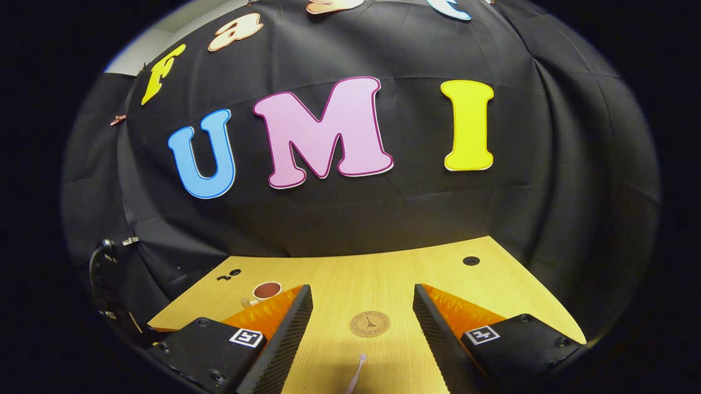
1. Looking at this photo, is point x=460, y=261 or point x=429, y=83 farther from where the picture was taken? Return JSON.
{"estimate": "point x=460, y=261"}
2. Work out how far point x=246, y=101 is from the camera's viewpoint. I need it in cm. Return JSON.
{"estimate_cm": 48.4}
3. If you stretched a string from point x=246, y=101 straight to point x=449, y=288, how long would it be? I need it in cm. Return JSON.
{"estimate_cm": 82.0}
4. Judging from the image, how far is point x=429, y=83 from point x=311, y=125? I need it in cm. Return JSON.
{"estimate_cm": 35.8}
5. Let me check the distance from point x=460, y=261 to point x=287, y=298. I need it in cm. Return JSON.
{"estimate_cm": 58.3}
